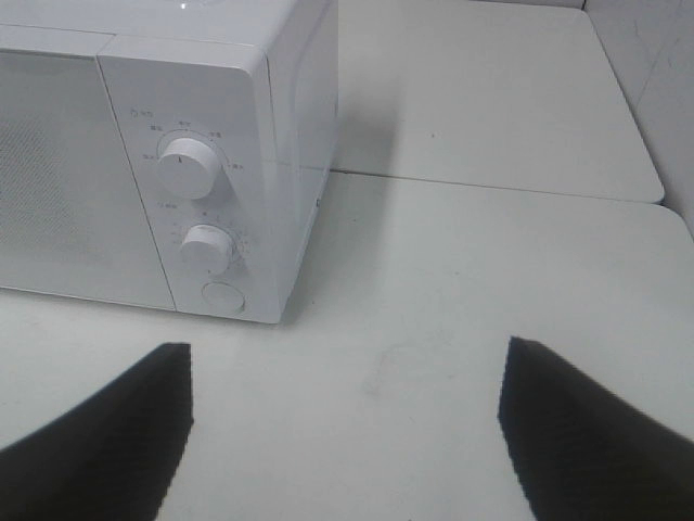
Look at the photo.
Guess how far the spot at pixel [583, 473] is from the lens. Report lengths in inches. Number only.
3.4
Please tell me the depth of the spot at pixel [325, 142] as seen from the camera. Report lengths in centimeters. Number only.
56.7
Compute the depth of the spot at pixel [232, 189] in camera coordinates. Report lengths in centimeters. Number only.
36.2
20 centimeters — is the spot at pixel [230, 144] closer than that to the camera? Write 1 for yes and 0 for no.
0
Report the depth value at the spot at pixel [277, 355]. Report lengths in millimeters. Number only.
461
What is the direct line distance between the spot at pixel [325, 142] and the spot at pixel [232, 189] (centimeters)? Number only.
22.3
